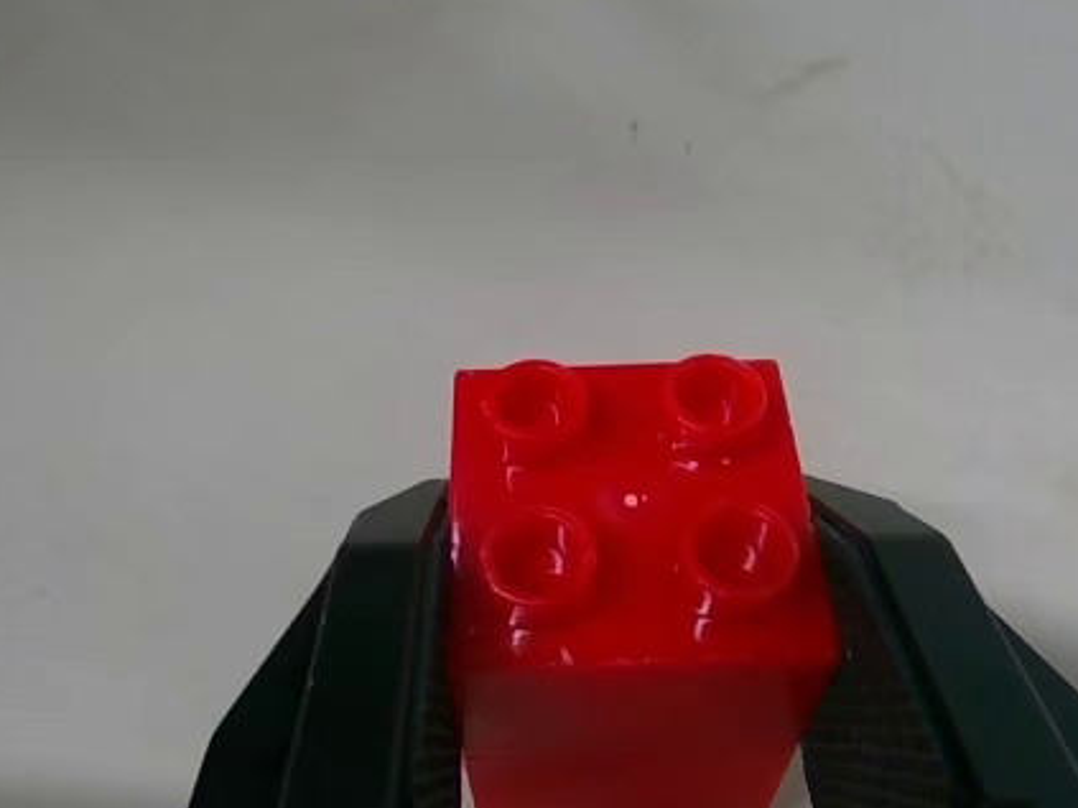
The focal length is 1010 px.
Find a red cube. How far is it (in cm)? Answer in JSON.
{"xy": [635, 582], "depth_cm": 7.7}
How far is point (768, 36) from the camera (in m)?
0.156
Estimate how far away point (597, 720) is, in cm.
8.0
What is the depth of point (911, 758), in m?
0.064
